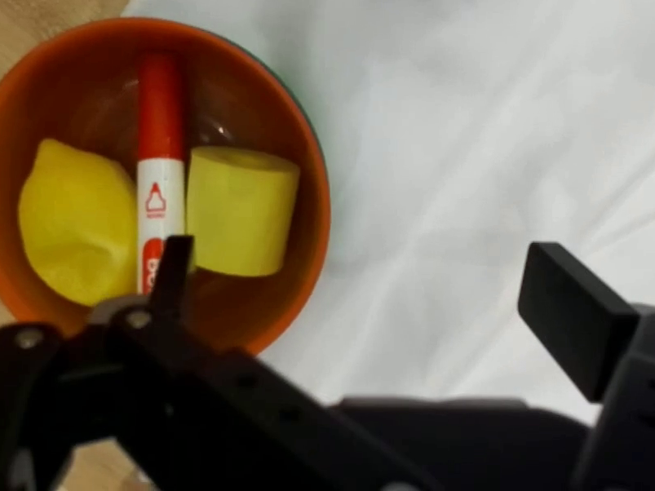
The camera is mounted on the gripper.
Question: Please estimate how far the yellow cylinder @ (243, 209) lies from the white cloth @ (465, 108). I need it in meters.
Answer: 0.105

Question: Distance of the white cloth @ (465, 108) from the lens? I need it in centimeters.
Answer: 23.7

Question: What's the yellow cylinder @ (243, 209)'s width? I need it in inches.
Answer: 1.4

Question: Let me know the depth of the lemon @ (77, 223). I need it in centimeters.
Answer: 19.9

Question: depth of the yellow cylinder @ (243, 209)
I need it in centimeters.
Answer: 19.5

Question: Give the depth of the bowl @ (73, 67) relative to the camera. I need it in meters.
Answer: 0.203

